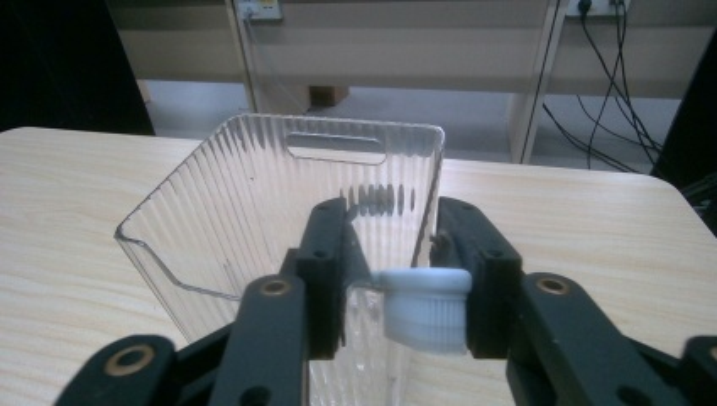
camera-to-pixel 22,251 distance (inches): 11.6
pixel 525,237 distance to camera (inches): 10.8
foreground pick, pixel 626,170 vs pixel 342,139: pixel 342,139
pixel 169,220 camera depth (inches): 6.1
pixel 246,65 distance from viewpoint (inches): 58.2
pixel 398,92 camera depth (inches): 90.7
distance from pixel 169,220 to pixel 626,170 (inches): 71.1
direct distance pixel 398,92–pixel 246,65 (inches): 43.1
